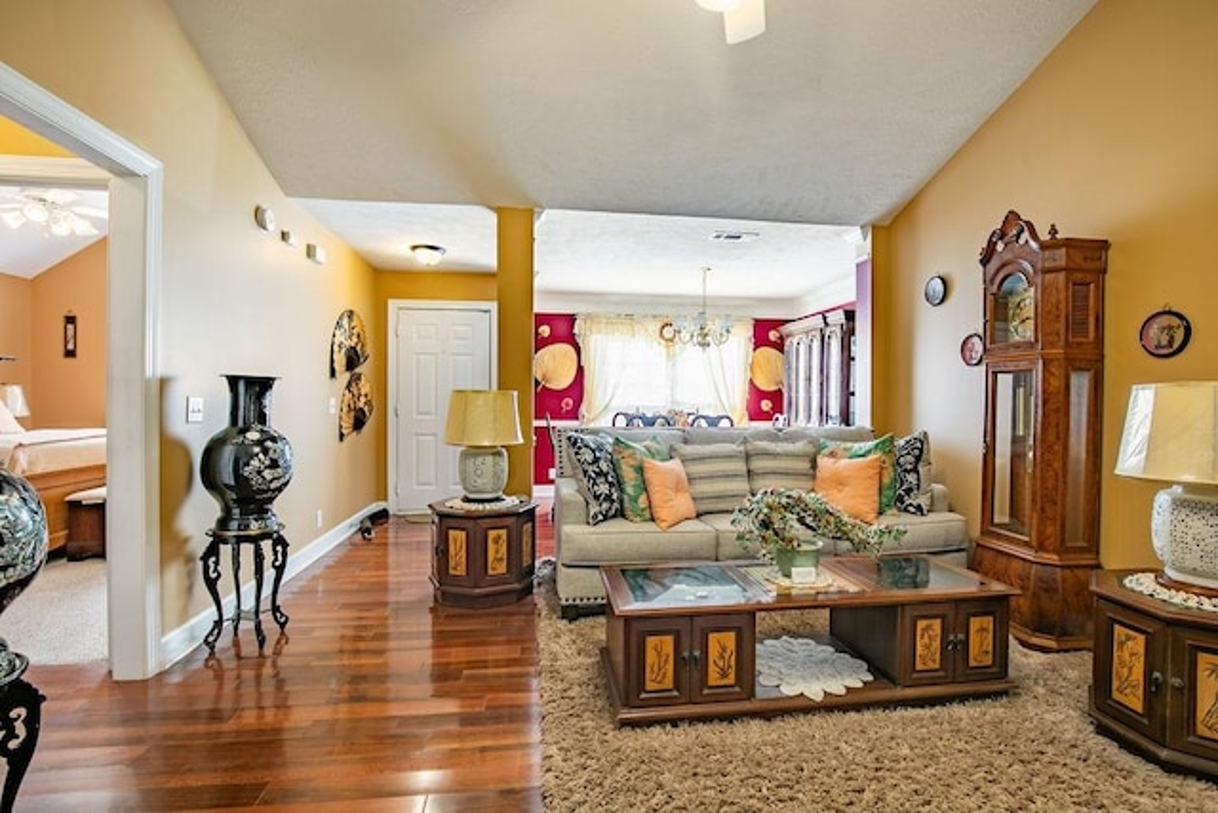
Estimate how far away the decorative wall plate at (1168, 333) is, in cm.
265.0
